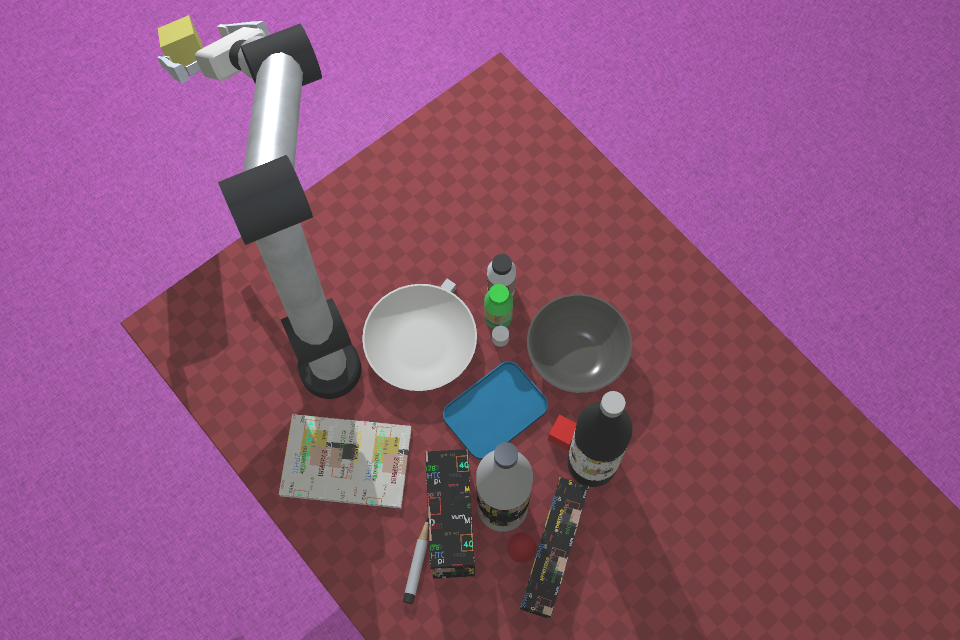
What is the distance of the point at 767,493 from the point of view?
170.0cm

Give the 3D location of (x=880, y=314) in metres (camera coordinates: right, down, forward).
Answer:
(0.889, -0.012, 2.527)

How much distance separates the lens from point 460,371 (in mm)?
1737

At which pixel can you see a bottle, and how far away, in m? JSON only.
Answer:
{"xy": [600, 440], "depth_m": 1.512}

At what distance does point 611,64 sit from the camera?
2.77 metres

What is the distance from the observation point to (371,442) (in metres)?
1.72

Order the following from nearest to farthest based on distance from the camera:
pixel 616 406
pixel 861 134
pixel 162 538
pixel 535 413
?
pixel 616 406, pixel 535 413, pixel 162 538, pixel 861 134

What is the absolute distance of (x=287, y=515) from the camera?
1.69m

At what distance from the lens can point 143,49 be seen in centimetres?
279.2

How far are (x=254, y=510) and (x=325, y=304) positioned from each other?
0.99m

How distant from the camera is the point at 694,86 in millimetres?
2746

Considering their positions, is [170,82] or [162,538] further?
[170,82]

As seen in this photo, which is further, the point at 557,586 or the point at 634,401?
the point at 634,401

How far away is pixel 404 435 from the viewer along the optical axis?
1724 millimetres

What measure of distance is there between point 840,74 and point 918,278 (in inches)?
21.68

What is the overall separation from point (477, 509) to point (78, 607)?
41.63 inches

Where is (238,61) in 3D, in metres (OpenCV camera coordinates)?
(-0.310, -0.332, 1.462)

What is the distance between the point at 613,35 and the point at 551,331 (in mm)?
1266

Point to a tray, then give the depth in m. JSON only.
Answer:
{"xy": [495, 409], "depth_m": 1.747}
